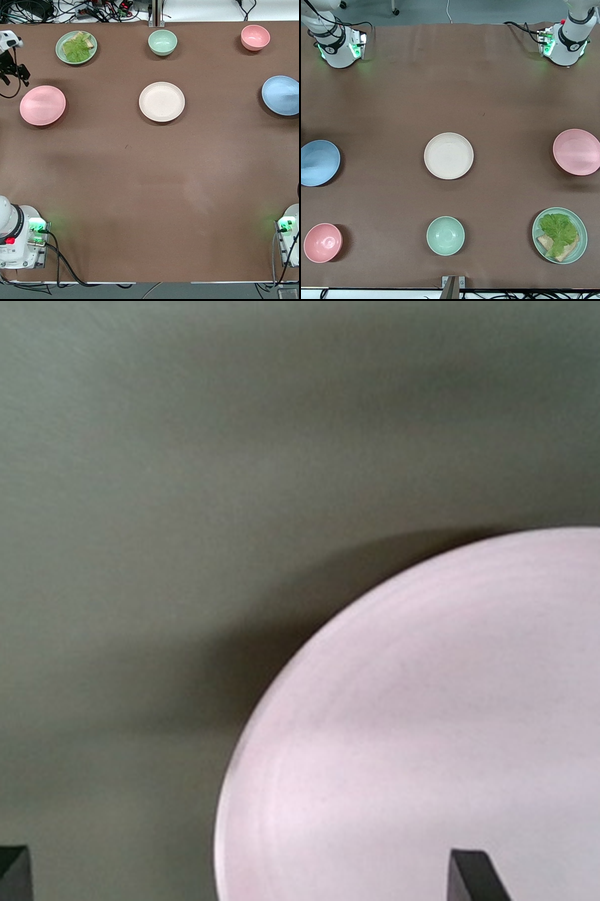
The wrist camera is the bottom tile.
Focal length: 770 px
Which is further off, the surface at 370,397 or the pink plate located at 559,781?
the pink plate located at 559,781
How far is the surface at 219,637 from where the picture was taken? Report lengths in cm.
23.9 centimetres
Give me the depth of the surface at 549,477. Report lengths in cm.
23.1 centimetres
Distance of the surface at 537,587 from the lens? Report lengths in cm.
23.2 centimetres
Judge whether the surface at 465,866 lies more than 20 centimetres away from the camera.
no
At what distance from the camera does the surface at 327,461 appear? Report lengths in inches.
8.8 inches
